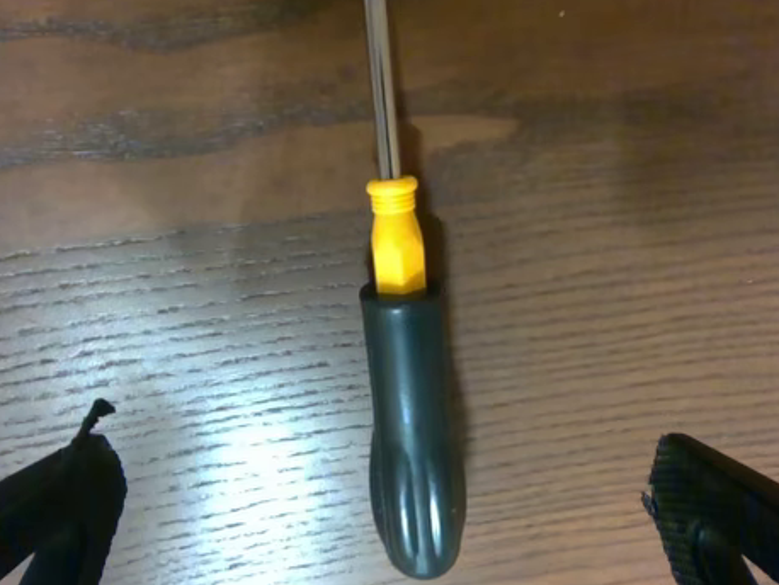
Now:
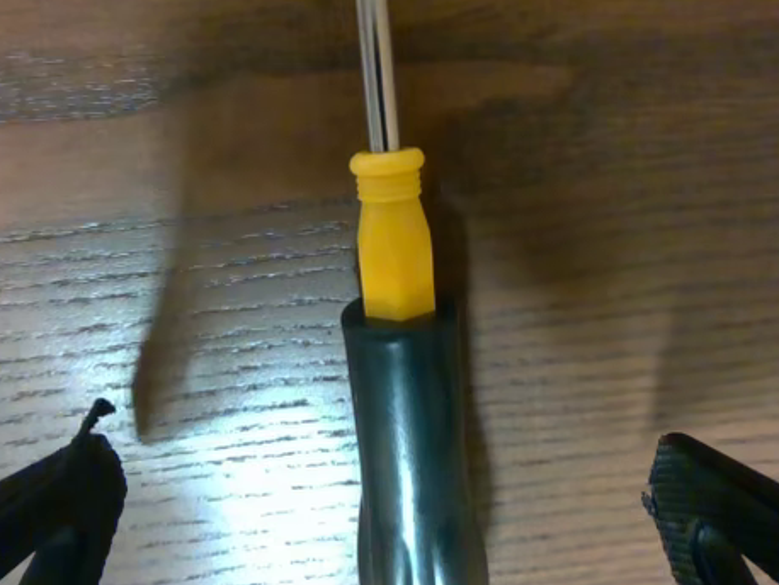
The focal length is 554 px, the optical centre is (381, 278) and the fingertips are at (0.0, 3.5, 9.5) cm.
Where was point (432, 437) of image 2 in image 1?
[426, 377]
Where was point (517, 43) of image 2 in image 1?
[478, 103]
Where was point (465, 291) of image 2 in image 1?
[445, 277]
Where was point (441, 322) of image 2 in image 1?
[430, 296]
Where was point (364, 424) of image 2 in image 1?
[376, 370]
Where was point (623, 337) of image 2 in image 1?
[557, 307]
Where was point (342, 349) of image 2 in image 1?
[358, 319]
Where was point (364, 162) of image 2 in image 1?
[376, 186]
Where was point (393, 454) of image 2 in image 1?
[397, 389]
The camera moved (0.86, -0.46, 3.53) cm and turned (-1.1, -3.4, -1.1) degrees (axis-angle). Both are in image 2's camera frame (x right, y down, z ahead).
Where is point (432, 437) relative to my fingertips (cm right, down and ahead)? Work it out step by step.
Match in image 1: (426, 377)
Lens distortion: small
With the camera's turn undone = (426, 377) rotated by (1.1, 3.4, 1.1) degrees = (457, 368)
Disparity in y = 368 - 437 = -69 px
Pixels from centre = 368 - 278 = 90 px
Depth = (focal length * move down - pixels from centre * move ahead) / disparity = (554 * (-0.46) - 90 * 3.53) / (-69) = (-254.84 - 317.7) / (-69) = -572.54 / (-69) = 8.3 cm
Right of the camera = (x - centre x) * depth / focal length = (432 - 381) * 8.3 / 554 = 0.8 cm
Down from the camera = (y - centre y) * depth / focal length = (437 - 278) * 8.3 / 554 = 2.4 cm
Offset = (right, down, depth) - fingertips = (0.8, 2.4, 8.3) - (0.0, 3.5, 9.5) = (0.8, -1.1, -1.2) cm
If I closed now, would that point be between the fingertips? maybe
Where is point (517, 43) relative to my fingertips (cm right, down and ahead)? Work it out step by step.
Match in image 1: (478, 103)
Lens distortion: small
With the camera's turn undone = (478, 103) rotated by (1.1, 3.4, 1.1) degrees = (517, 91)
Disparity in y = 91 - 43 = 48 px
Pixels from centre = 91 - 278 = -187 px
Depth = (focal length * move down - pixels from centre * move ahead) / disparity = (554 * (-0.46) - (-187) * 3.53) / 48 = (-254.84 - (-660.11)) / 48 = 405.27 / 48 = 8.4 cm
Right of the camera = (x - centre x) * depth / focal length = (517 - 381) * 8.4 / 554 = 2.1 cm
Down from the camera = (y - centre y) * depth / focal length = (43 - 278) * 8.4 / 554 = -3.6 cm
Offset = (right, down, depth) - fingertips = (2.1, -3.6, 8.4) - (0.0, 3.5, 9.5) = (2.1, -7.1, -1.1) cm
If I closed now, would that point be between the fingertips? no
